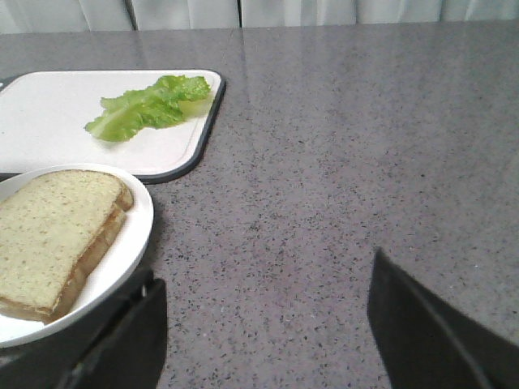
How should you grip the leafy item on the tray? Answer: Gently, without crushing it.
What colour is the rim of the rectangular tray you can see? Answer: Black or very dark.
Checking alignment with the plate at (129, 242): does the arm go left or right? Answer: left
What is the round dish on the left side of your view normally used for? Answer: It is normally used for holding or serving food.
